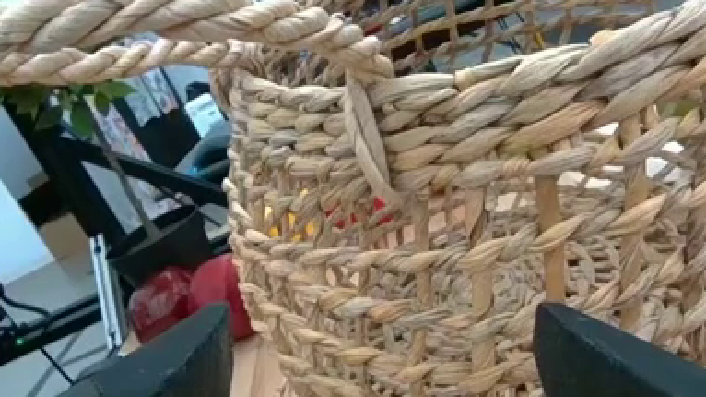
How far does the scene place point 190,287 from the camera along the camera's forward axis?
1.904 ft

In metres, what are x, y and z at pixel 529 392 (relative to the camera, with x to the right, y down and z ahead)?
(0.057, 0.062, 0.192)

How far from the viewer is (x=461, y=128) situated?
155mm

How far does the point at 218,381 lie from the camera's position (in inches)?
3.62

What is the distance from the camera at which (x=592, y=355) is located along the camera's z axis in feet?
0.28

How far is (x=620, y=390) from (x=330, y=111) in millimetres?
115

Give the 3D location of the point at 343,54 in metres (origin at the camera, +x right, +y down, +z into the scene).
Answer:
(-0.002, -0.036, 0.153)

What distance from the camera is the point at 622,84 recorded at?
0.15m

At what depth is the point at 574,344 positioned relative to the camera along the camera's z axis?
0.09m

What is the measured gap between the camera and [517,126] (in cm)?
15.4

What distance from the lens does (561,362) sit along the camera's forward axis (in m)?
0.10

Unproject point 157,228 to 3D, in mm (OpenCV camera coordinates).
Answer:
(-235, 36, 718)

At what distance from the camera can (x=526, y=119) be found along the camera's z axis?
0.15m
